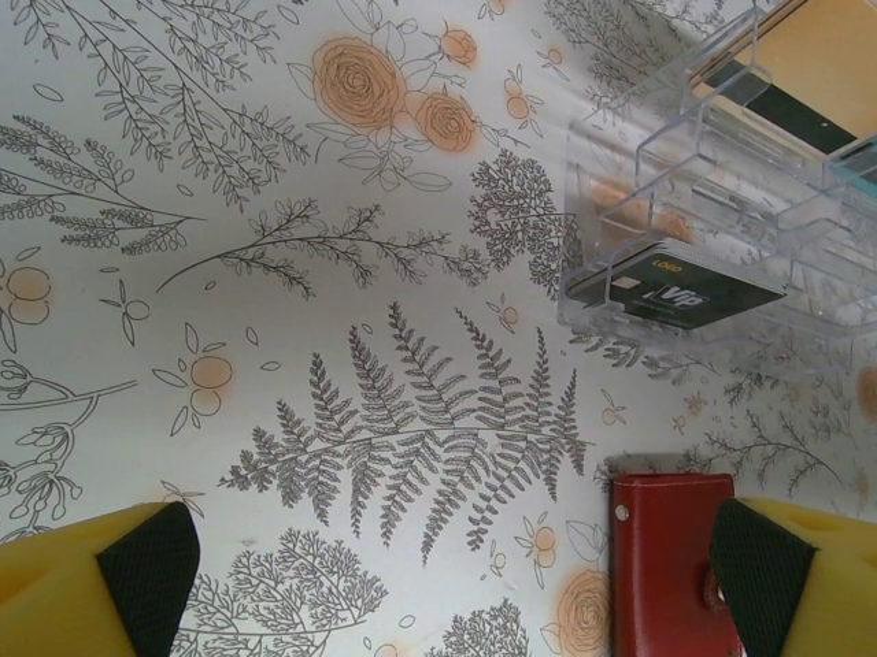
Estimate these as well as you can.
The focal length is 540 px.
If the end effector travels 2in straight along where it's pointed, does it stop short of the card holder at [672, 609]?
yes
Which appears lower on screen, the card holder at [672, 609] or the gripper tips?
the card holder at [672, 609]
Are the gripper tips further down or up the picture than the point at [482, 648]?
up
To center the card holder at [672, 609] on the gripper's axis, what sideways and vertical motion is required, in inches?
right by 4.0, down by 5.8
